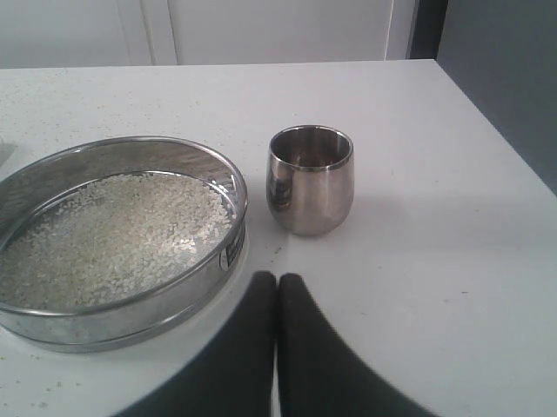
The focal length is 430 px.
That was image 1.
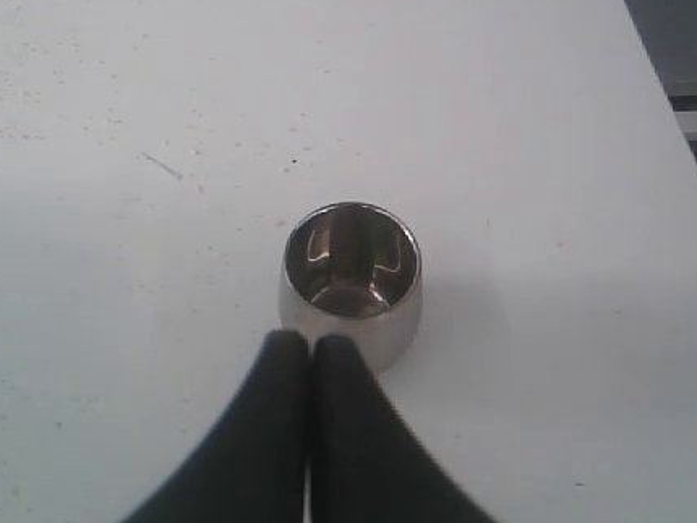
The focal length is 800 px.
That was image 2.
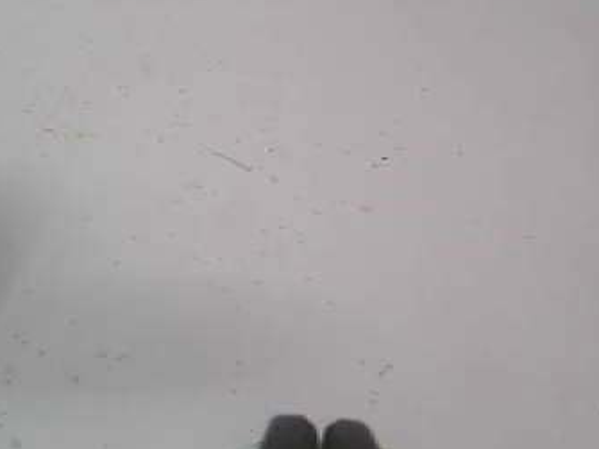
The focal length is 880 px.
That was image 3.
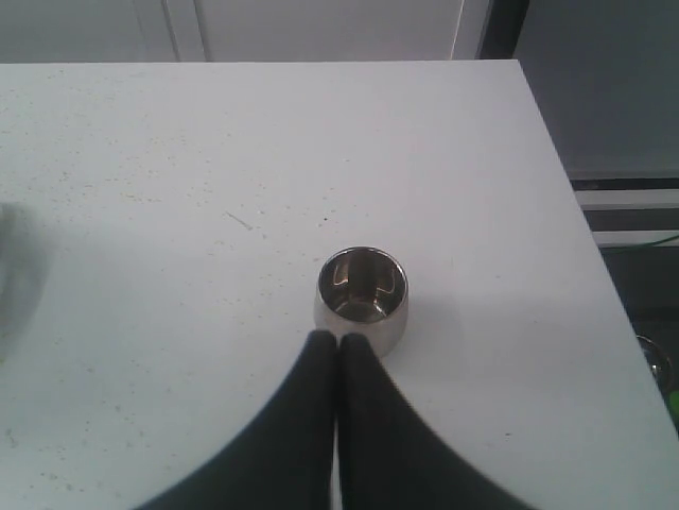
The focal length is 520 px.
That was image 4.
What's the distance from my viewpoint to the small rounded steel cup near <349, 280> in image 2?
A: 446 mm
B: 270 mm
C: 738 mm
A: 446 mm
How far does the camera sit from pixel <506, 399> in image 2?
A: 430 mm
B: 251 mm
A: 430 mm
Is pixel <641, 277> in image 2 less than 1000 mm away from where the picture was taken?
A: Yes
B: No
A: Yes
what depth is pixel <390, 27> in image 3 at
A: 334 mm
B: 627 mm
B: 627 mm
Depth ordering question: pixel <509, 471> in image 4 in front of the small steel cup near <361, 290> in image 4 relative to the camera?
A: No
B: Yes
B: Yes
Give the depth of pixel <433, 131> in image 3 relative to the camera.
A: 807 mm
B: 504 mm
B: 504 mm
